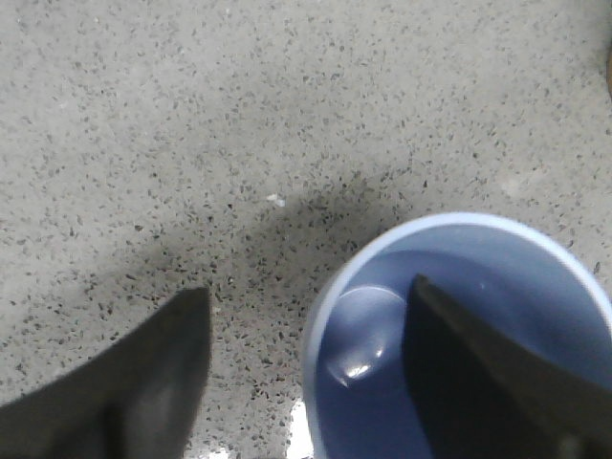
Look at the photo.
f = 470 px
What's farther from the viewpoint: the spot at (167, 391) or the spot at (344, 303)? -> the spot at (344, 303)
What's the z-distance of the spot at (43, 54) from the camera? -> around 221mm
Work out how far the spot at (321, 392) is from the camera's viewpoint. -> around 173mm
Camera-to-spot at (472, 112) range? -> around 236mm
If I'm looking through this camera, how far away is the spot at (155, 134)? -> around 219mm
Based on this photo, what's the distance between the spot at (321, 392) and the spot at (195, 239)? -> around 86mm
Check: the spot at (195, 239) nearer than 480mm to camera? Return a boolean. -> true
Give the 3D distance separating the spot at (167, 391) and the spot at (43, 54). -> around 195mm
